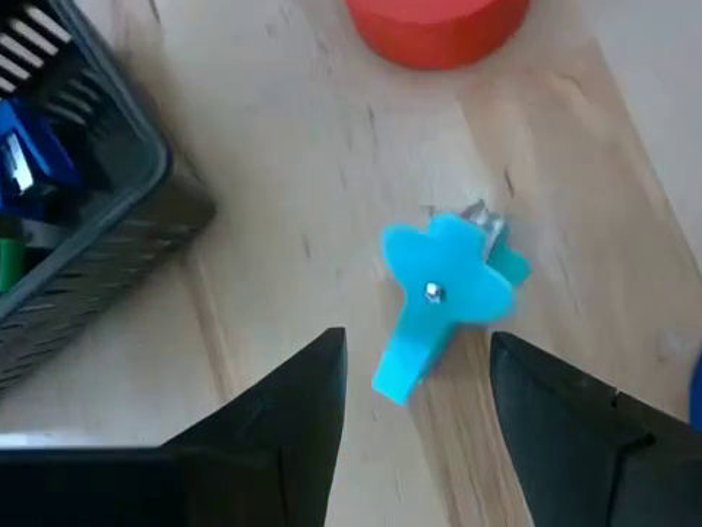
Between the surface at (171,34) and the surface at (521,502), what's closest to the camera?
The surface at (521,502)

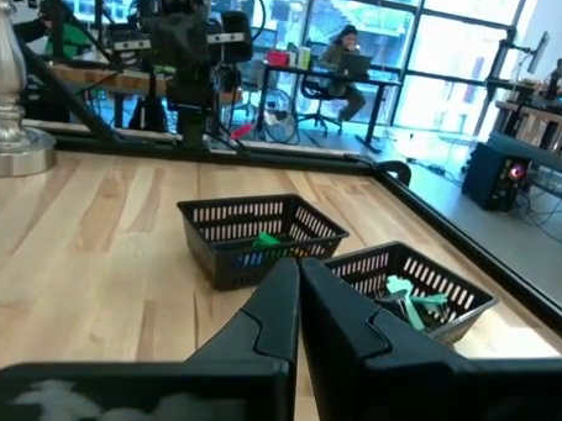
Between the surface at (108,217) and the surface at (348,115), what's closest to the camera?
The surface at (108,217)

